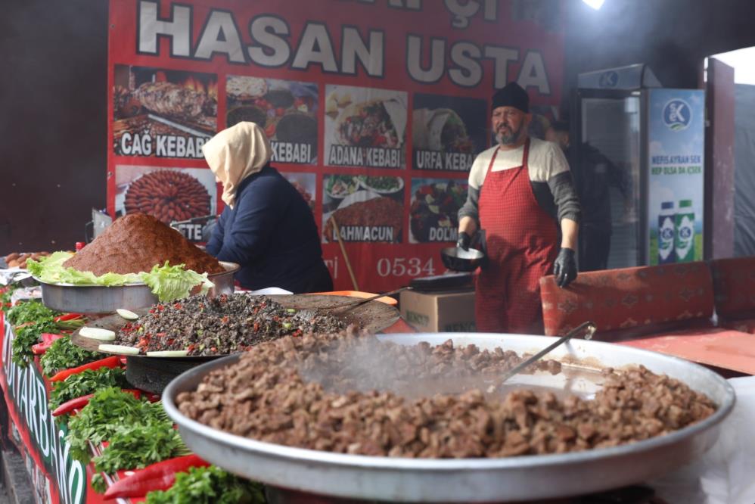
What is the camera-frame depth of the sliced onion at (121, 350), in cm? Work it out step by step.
Opposite edges: (97, 347), (139, 352)
Real size across the view ≈ 9.7 cm
Apparent size = √((139 - 97)² + (352 - 347)²) = 42 px
Focal length ≈ 670 px
Distance from the camera = focal length × real size / apparent size = 670 × 9.7 / 42 = 154.7 cm
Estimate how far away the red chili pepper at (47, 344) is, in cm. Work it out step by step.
Opposite edges: (36, 355), (60, 333)
Real size across the view ≈ 10.4 cm
Apparent size = √((60 - 36)² + (355 - 333)²) = 33 px
Distance from the camera = focal length × real size / apparent size = 670 × 10.4 / 33 = 211.2 cm
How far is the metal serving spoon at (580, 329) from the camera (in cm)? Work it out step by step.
Opposite edges: (490, 388), (594, 326)
Real size across the view ≈ 21.2 cm
Apparent size = √((594 - 490)² + (388 - 326)²) = 121 px
Distance from the camera = focal length × real size / apparent size = 670 × 21.2 / 121 = 117.4 cm
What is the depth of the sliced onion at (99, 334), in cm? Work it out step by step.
Opposite edges: (78, 331), (115, 337)
Real size across the view ≈ 9.7 cm
Apparent size = √((115 - 78)² + (337 - 331)²) = 37 px
Distance from the camera = focal length × real size / apparent size = 670 × 9.7 / 37 = 175.6 cm
